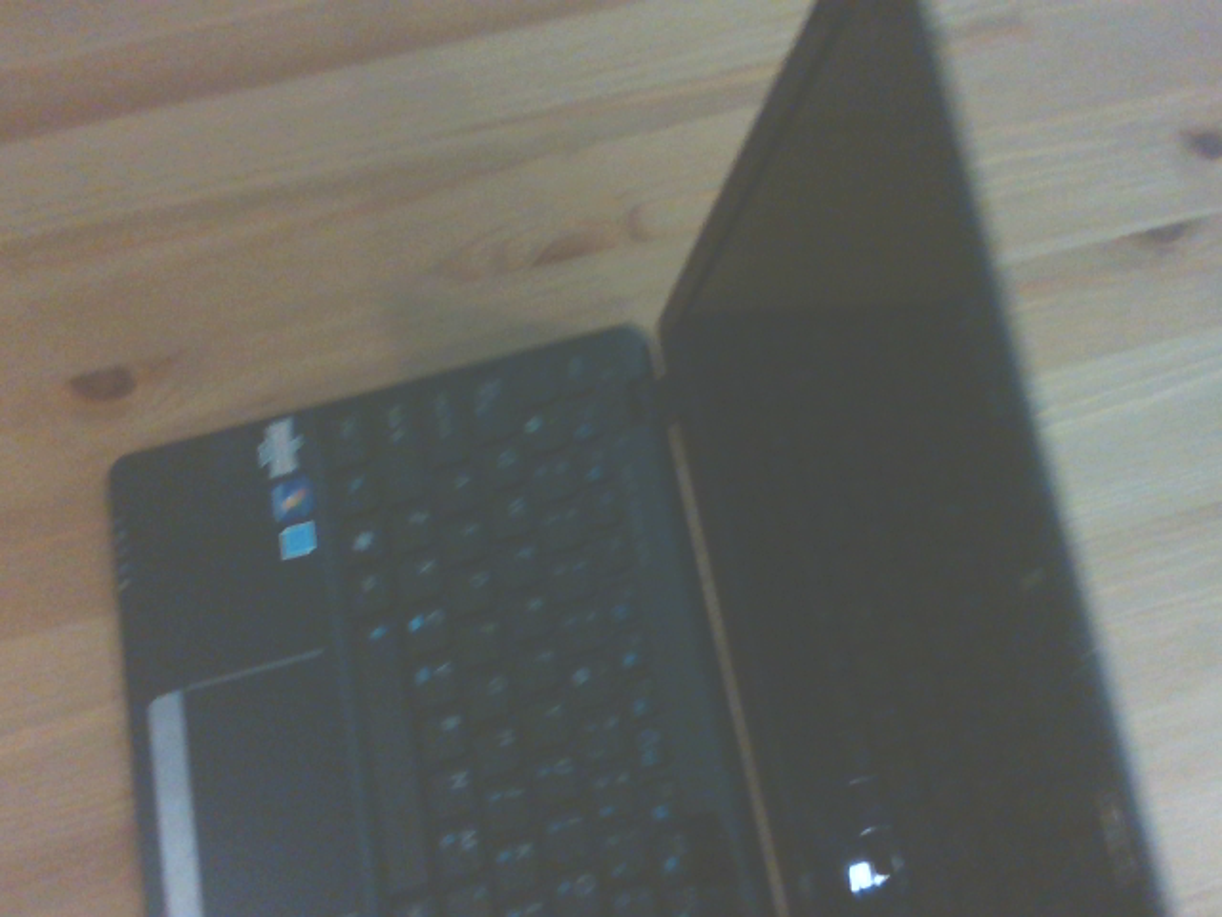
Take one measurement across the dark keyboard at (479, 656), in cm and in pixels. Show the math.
Real size ≈ 10.0 cm
Edges: (359, 675), (644, 630)
Size in pixels = √((644 − 359)² + (675 − 630)²) = 289 px
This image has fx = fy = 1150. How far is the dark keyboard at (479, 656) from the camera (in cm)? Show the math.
Distance = focal length × real size ÷ size in pixels = 1150 × 10.0 ÷ 289 = 39.8 cm
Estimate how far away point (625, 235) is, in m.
0.461
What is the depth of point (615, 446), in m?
0.426
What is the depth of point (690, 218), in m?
0.463
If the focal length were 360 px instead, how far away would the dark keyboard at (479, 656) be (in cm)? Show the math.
Distance = focal length × real size ÷ size in pixels = 360 × 10.0 ÷ 289 = 12.5 cm
